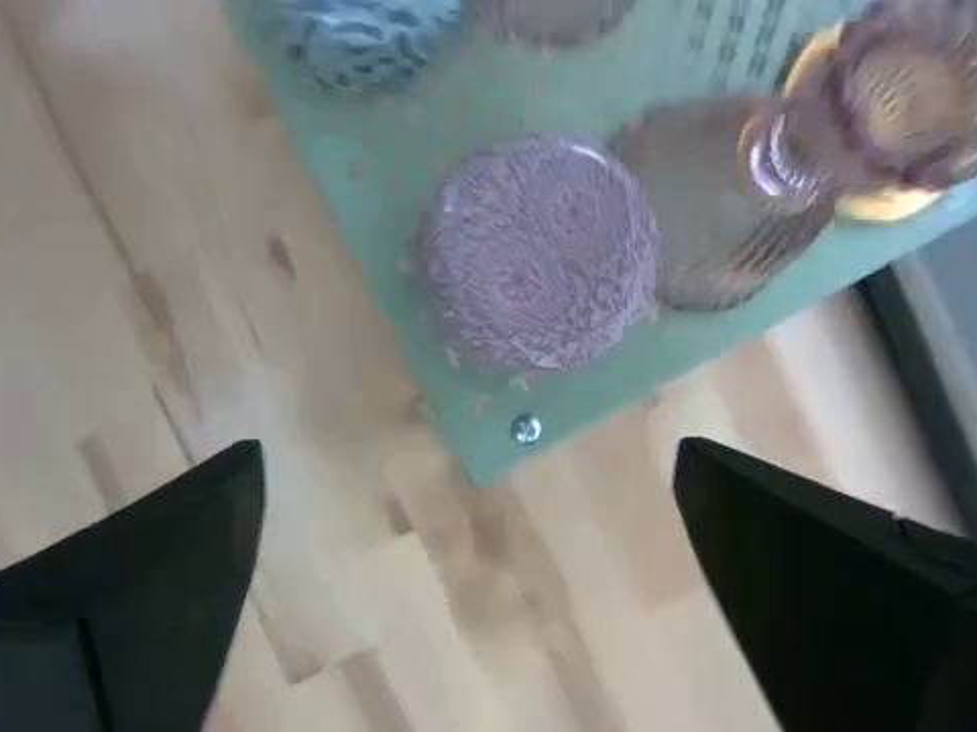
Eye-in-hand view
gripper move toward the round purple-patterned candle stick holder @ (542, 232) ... 0.018 meters to the right; 0.028 meters up; 0.070 meters forward
